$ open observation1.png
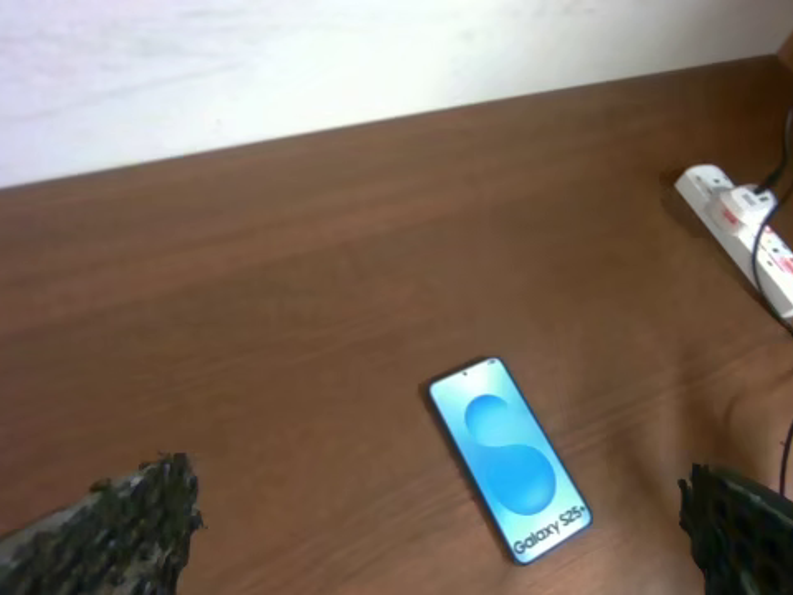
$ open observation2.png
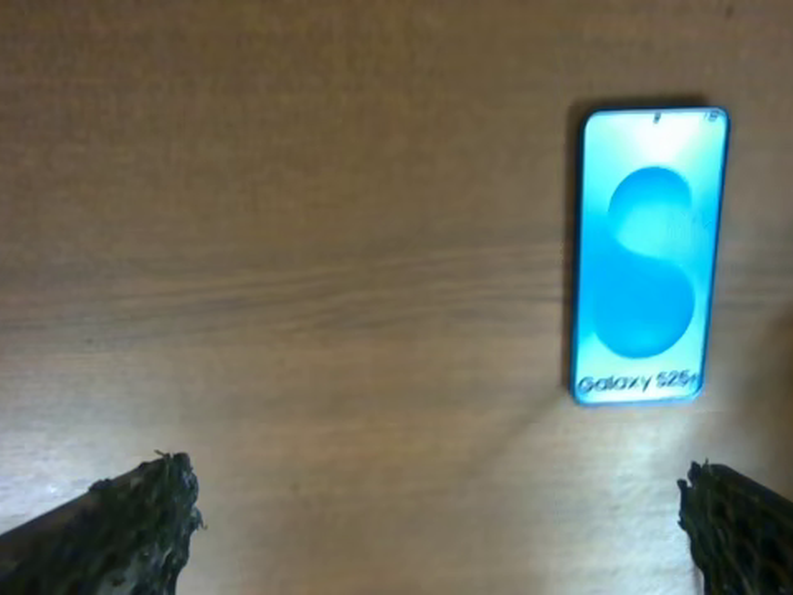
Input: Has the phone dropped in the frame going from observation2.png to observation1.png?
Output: yes
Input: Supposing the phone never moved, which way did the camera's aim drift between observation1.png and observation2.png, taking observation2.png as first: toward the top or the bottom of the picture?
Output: the top
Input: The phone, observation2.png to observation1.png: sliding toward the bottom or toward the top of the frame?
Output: toward the bottom
